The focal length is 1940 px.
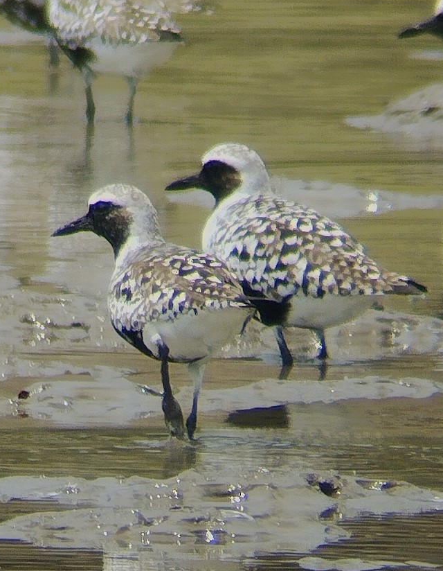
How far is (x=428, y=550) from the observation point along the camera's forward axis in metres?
5.08

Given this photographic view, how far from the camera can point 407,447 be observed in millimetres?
6104

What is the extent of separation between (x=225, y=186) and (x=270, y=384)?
1361mm

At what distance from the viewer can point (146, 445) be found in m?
6.15

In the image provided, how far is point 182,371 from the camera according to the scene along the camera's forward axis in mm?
7107

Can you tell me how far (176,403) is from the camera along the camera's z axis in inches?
243

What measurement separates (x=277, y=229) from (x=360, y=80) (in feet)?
21.8

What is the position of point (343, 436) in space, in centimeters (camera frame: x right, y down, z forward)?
(39, 48, 624)

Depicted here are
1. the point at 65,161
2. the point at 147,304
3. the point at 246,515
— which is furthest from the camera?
the point at 65,161

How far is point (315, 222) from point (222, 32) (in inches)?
326

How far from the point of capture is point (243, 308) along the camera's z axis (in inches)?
243

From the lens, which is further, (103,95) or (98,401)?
(103,95)

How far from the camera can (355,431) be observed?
6.31 meters

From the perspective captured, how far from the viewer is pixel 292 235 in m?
7.32

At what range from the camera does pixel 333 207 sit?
9.81 meters

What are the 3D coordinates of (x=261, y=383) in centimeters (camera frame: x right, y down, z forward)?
(14, 34, 684)

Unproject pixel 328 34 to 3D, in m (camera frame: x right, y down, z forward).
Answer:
(0.84, -1.97, 15.24)

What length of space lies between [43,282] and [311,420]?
2.14m

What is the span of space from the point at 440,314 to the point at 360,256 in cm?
81

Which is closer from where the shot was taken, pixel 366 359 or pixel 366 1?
pixel 366 359

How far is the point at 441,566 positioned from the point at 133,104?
336 inches

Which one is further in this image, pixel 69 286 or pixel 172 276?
pixel 69 286

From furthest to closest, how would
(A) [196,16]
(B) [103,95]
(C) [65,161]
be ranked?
(A) [196,16] → (B) [103,95] → (C) [65,161]
